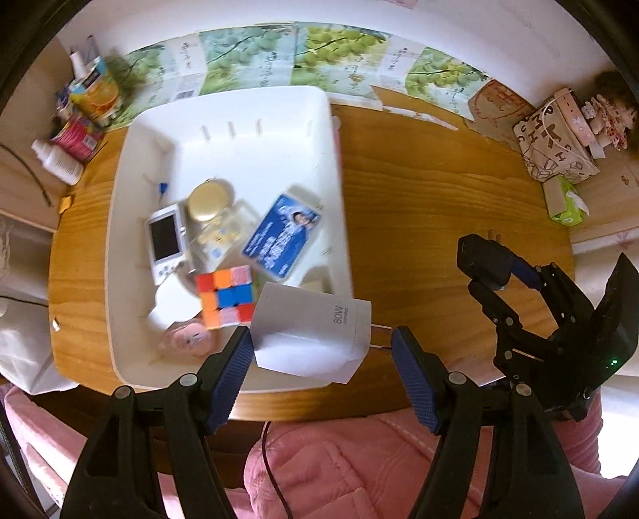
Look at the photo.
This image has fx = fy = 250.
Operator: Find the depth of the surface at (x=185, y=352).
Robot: 0.250 m
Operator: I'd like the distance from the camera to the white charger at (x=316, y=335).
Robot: 0.111 m
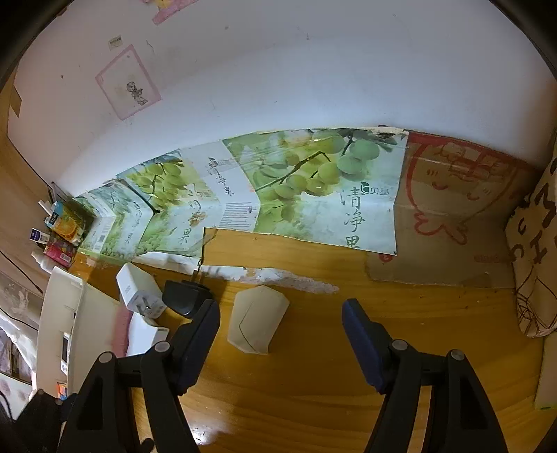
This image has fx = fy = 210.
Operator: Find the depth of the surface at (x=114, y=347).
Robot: 0.194 m
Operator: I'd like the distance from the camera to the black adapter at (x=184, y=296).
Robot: 0.200 m
